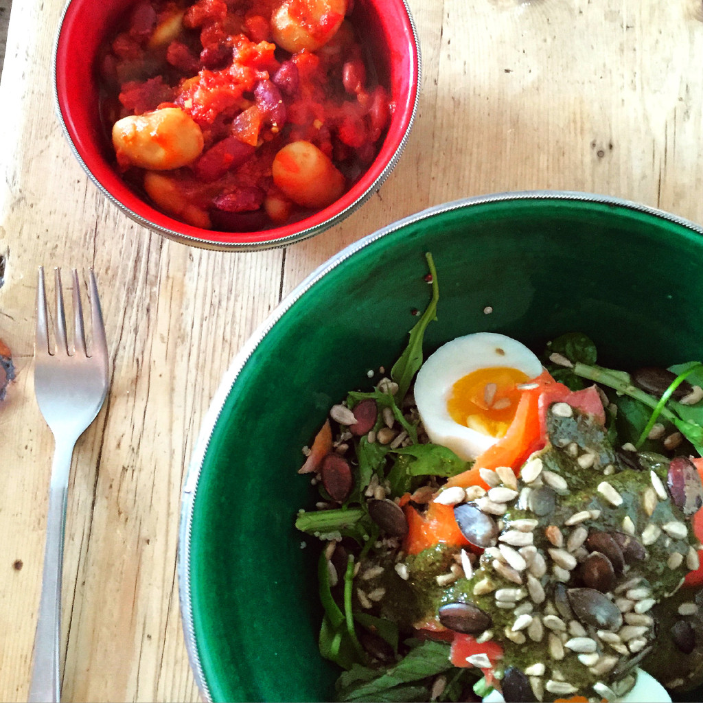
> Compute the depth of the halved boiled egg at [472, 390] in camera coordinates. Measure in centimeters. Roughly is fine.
37 centimeters.
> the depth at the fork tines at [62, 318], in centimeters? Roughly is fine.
38 centimeters.
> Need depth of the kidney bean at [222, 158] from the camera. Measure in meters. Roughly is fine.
0.36 meters.
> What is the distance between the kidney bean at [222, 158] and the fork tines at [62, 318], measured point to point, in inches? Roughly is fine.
3 inches.
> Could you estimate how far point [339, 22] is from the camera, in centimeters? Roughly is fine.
37 centimeters.
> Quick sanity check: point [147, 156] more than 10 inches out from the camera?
Yes.
